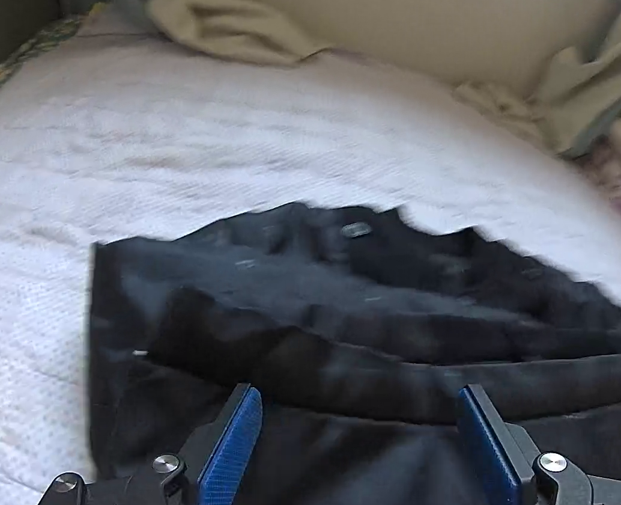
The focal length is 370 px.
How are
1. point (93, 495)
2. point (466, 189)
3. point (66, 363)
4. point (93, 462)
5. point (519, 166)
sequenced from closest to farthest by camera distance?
point (93, 495)
point (93, 462)
point (66, 363)
point (466, 189)
point (519, 166)

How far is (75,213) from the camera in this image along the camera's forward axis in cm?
29.0

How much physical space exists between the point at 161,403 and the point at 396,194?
33.7 cm

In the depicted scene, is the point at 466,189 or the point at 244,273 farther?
the point at 466,189

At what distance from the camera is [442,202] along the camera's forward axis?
0.417 metres

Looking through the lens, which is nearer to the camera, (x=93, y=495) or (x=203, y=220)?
(x=93, y=495)

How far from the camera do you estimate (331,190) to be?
38.4cm

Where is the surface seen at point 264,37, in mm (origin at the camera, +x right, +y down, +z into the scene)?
(-102, -427, 647)

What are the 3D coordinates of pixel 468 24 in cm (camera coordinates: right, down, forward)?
(35.2, -56.1, 71.2)

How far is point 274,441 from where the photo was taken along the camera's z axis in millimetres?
138

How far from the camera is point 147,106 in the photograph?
1.449ft

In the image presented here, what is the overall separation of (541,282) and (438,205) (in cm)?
15.3

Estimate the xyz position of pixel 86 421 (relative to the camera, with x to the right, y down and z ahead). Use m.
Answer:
(-0.133, 0.090, 0.170)

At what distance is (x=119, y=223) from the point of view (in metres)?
0.291

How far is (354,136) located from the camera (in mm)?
480

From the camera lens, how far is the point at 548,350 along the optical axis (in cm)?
20.5

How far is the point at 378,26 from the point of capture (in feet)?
2.451

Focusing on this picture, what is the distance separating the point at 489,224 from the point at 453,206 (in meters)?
0.049

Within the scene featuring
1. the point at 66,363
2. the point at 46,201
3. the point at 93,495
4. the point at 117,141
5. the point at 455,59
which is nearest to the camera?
the point at 93,495

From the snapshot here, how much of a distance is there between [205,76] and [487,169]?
46.6cm

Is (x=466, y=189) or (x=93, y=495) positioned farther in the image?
(x=466, y=189)

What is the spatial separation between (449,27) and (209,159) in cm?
70.3

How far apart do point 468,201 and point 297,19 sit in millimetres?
611
